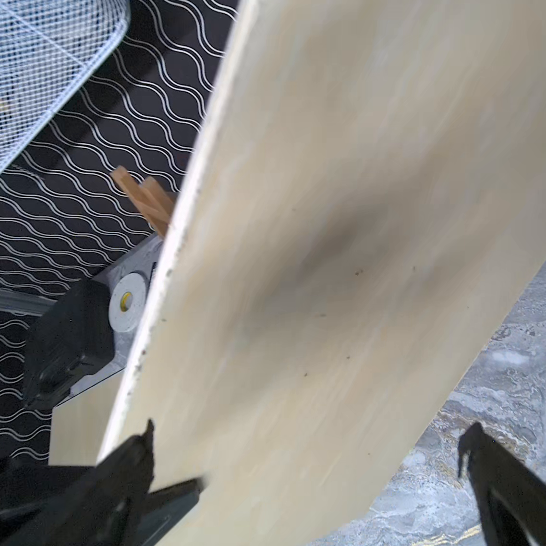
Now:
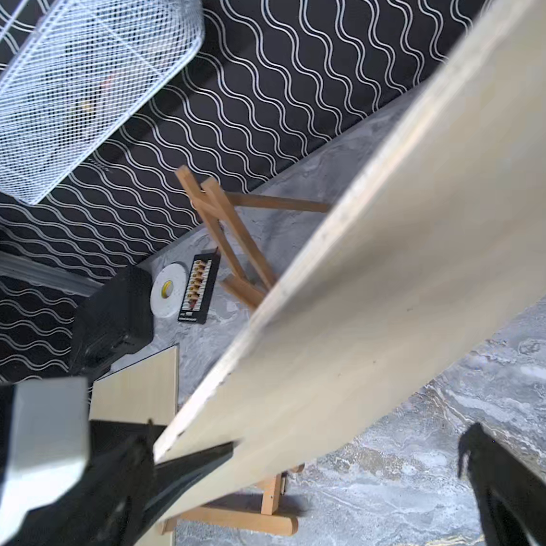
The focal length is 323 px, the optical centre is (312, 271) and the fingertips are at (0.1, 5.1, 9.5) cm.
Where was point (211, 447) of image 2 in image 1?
[168, 487]
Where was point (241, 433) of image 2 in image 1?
[203, 466]
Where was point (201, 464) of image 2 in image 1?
[157, 506]
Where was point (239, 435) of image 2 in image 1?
[201, 468]
